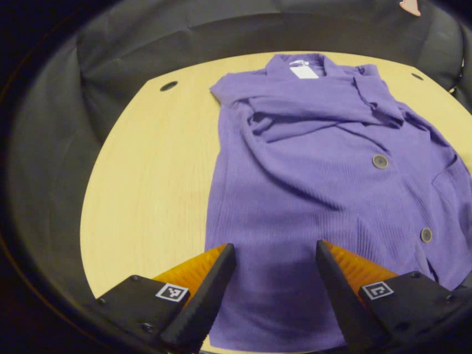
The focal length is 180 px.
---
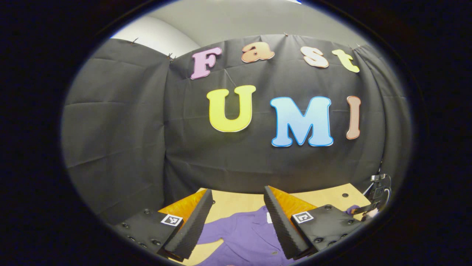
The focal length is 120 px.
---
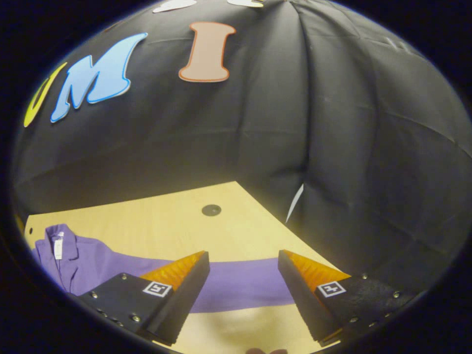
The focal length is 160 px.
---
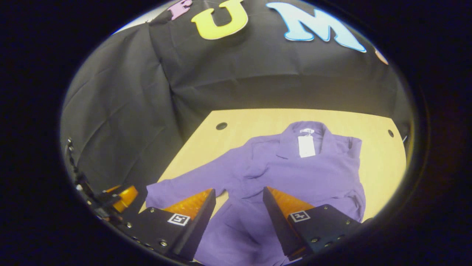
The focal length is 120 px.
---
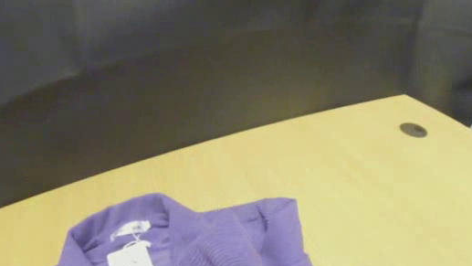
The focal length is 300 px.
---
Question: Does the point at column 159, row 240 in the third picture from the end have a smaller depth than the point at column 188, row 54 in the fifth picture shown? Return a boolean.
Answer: true

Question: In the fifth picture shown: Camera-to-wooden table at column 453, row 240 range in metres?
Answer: approximately 0.228 m

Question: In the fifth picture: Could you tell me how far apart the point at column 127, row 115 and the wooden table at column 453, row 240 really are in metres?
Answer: approximately 0.494 m

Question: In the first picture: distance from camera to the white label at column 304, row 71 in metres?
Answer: approximately 0.315 m

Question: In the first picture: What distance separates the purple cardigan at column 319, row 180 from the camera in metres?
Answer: approximately 0.173 m

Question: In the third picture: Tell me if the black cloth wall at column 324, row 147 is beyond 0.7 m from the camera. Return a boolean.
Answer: false

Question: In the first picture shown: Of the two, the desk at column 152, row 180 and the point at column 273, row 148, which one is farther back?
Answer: the desk at column 152, row 180

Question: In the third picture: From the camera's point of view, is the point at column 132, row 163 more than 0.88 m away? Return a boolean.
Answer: false

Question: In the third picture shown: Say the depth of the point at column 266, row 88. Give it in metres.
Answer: approximately 0.479 m

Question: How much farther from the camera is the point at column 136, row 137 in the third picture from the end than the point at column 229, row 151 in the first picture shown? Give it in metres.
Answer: 0.176 m

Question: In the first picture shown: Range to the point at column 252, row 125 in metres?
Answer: approximately 0.216 m

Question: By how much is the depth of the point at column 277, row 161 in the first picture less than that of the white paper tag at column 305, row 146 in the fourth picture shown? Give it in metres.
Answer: 0.111 m

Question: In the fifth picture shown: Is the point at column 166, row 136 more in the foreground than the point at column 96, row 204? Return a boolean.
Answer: false

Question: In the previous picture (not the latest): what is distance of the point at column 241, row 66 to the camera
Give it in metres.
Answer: approximately 0.418 m

